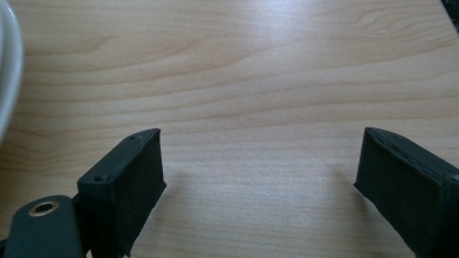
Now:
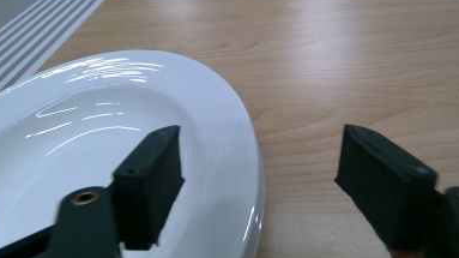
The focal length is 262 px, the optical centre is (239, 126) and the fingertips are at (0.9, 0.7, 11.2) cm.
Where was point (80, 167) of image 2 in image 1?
out of view
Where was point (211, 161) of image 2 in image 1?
out of view
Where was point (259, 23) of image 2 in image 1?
out of view
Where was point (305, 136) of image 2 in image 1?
[150, 73]
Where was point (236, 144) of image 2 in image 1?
out of view
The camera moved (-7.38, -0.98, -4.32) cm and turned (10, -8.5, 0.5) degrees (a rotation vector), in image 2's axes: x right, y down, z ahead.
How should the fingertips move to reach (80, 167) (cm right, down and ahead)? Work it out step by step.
In image 1: out of view, so can't triangulate
Depth by eye ~ 17.5 cm
Right of the camera = (x - centre x) * depth / focal length = (80 - 239) * 17.5 / 262 = -10.6 cm
Down from the camera = (y - centre y) * depth / focal length = (167 - 126) * 17.5 / 262 = 2.7 cm
Offset = (right, down, depth) - fingertips = (-10.6, 2.7, 17.5) - (0.9, 0.7, 11.2) = (-11.5, 2.0, 6.3) cm
Would closing now pinch that exact spot? no
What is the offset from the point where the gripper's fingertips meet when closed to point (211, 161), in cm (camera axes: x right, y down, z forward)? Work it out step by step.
In image 1: out of view, so can't triangulate
Depth by eye ~ 12.9 cm
Right of the camera = (x - centre x) * depth / focal length = (211 - 239) * 12.9 / 262 = -1.4 cm
Down from the camera = (y - centre y) * depth / focal length = (161 - 126) * 12.9 / 262 = 1.7 cm
Offset = (right, down, depth) - fingertips = (-1.4, 1.7, 12.9) - (0.9, 0.7, 11.2) = (-2.3, 1.0, 1.7) cm
Would closing now pinch that exact spot? maybe
